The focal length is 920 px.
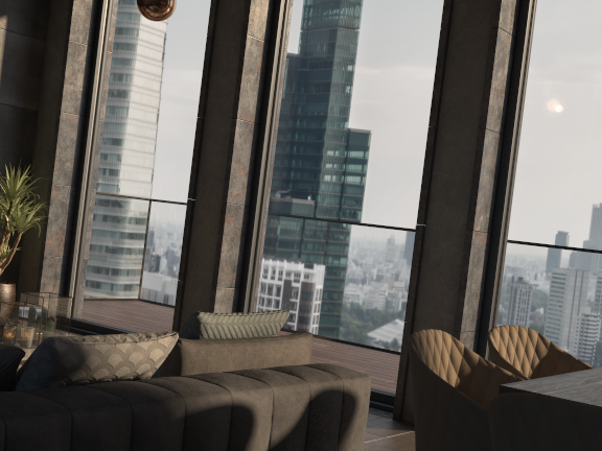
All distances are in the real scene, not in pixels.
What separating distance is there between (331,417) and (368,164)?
314cm

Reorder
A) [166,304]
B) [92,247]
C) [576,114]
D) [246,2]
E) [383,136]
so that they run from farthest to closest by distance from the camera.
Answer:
[92,247] > [166,304] > [246,2] > [383,136] > [576,114]

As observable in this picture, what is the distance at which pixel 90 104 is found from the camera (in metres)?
7.83

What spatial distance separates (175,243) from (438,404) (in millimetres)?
4764

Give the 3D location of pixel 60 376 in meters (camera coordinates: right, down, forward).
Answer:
(-0.67, 0.42, 2.56)

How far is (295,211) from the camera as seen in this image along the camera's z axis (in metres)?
6.54

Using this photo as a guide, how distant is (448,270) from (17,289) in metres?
4.07

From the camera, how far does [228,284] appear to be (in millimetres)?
6626

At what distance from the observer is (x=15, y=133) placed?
771 centimetres

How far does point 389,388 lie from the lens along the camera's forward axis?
19.7ft

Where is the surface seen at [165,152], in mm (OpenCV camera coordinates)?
(-1072, -574, 7330)

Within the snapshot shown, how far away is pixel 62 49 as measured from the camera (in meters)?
7.74

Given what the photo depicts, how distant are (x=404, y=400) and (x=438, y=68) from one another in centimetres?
203

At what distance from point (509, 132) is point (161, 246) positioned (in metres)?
3.00

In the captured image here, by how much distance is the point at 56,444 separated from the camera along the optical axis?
2305 millimetres

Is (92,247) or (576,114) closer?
(576,114)

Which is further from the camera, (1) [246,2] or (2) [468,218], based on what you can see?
(1) [246,2]

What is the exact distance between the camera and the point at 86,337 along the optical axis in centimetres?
268

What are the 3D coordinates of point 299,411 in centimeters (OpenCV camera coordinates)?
(-1, 64, 314)

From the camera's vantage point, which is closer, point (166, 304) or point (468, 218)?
point (468, 218)

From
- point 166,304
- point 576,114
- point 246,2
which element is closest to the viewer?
point 576,114

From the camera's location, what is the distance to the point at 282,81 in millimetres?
6689

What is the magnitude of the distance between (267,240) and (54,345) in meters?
4.19
